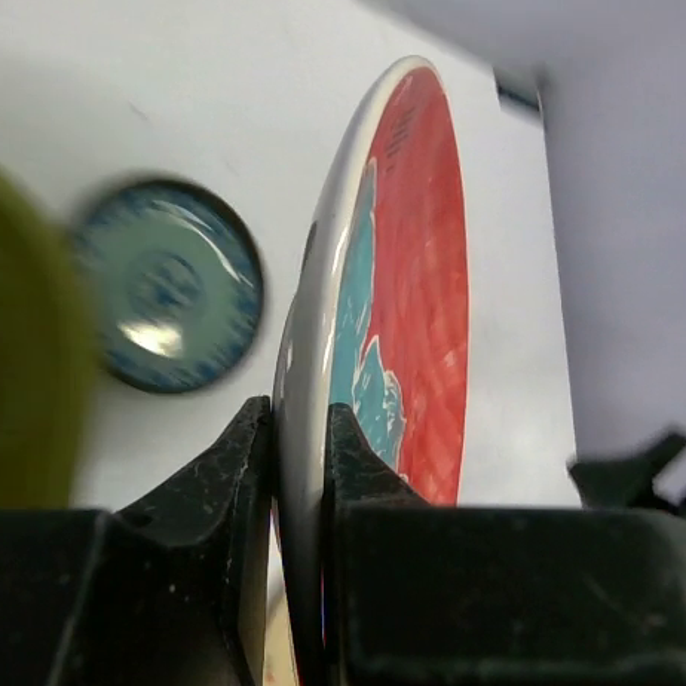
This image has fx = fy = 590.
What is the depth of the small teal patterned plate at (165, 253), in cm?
40.2
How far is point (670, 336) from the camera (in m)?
0.725
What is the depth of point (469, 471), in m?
0.613
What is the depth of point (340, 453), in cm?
10.4
